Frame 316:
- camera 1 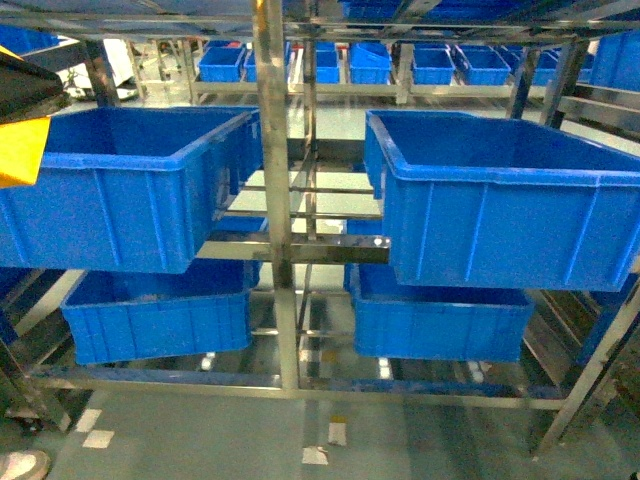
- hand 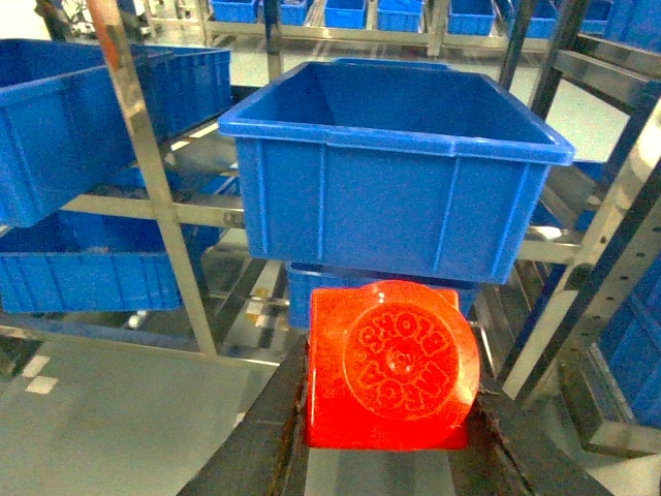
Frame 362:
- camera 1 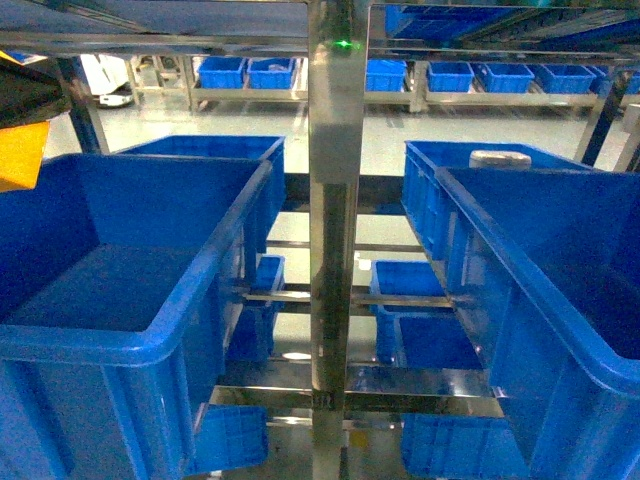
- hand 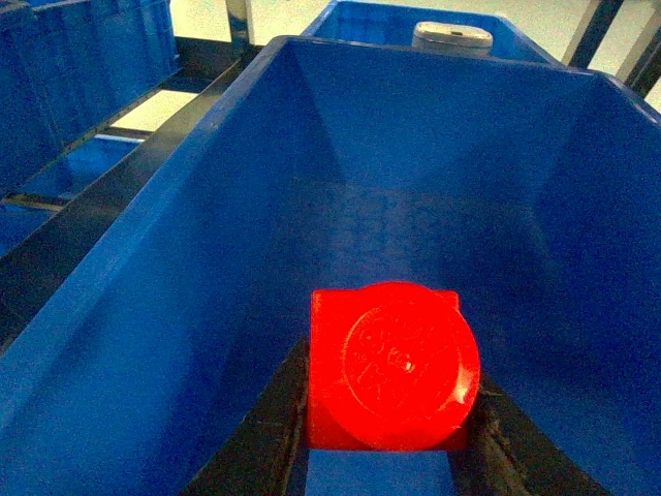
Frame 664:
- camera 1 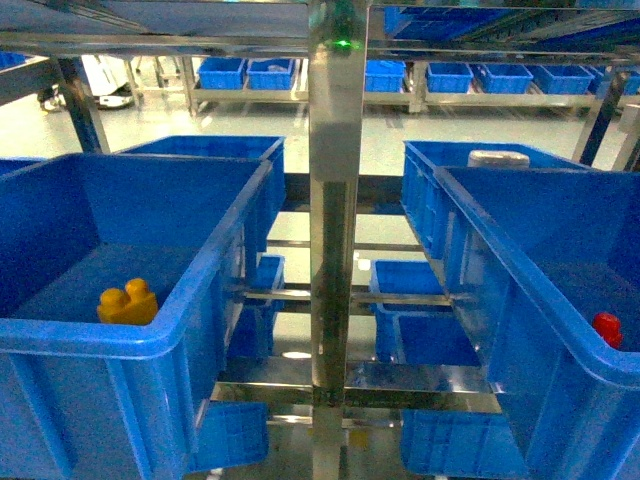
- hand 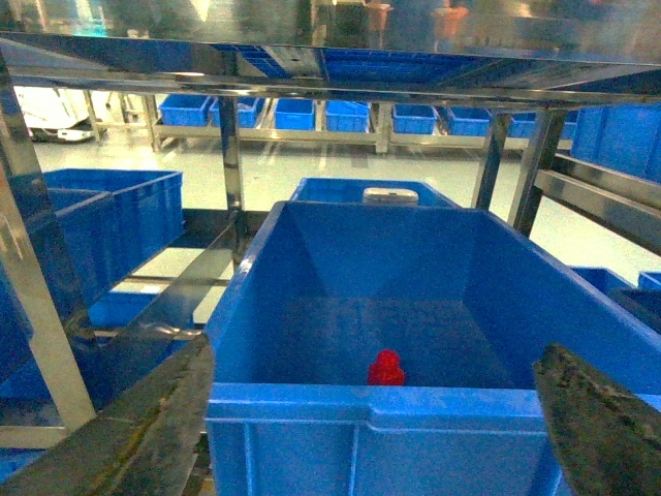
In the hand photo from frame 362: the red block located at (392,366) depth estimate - 2.9 inches.
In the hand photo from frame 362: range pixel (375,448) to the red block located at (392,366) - 0.6 inches.
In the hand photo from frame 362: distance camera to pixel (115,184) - 18.2 inches.
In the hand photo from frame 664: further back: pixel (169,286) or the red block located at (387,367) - Pixel (169,286).
